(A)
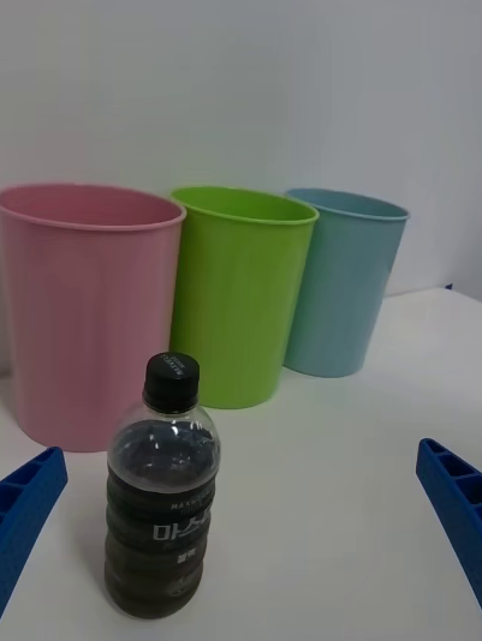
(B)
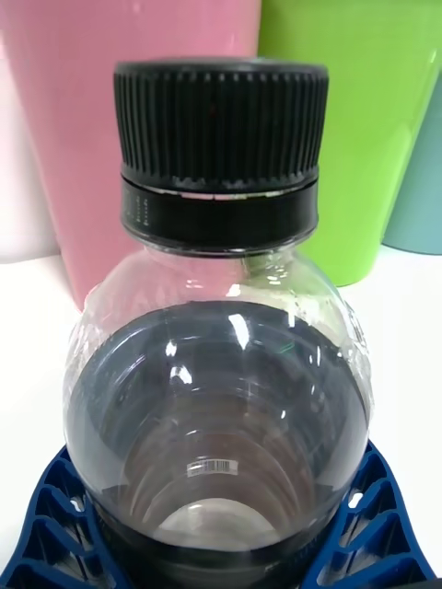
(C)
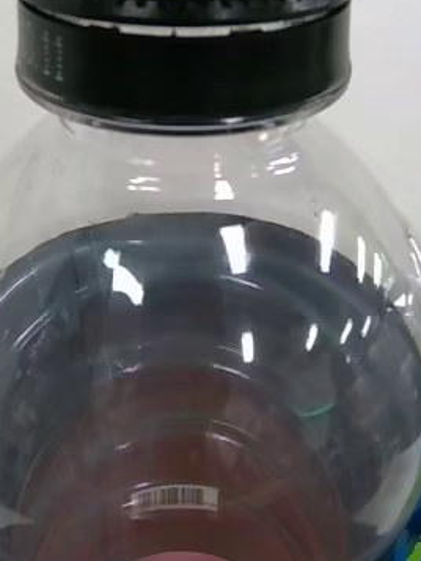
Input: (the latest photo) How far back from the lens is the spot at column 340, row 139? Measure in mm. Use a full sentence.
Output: The distance between the lens and the spot at column 340, row 139 is 248 mm.
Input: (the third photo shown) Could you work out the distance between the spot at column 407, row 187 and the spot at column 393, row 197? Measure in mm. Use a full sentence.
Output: The Euclidean distance from the spot at column 407, row 187 to the spot at column 393, row 197 measures 7 mm.
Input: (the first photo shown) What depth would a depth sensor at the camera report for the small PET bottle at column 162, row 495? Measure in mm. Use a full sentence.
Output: The small PET bottle at column 162, row 495 sits 263 mm from the camera.
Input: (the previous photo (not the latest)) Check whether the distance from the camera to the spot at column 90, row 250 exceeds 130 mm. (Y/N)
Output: Y
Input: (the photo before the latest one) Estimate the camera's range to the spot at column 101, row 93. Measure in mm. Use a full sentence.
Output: Measured from the camera, the spot at column 101, row 93 is 184 mm away.
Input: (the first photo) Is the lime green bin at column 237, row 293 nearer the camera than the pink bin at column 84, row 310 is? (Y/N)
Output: N
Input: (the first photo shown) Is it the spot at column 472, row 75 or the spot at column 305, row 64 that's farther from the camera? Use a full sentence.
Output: Given the spot at column 472, row 75 and the spot at column 305, row 64, the farther one from the lens is the spot at column 472, row 75.
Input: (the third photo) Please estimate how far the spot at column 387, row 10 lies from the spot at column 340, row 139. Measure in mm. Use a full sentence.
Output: The 3D distance between the spot at column 387, row 10 and the spot at column 340, row 139 comes to 54 mm.
